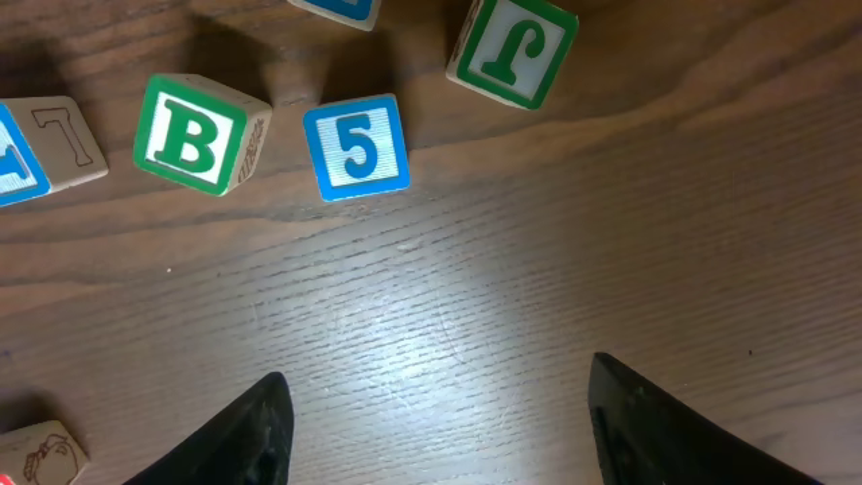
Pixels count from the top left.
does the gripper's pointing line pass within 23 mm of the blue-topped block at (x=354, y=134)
No.

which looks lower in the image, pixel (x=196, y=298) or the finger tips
The finger tips.

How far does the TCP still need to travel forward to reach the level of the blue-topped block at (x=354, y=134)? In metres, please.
0.067 m.

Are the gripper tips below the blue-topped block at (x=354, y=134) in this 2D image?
Yes.

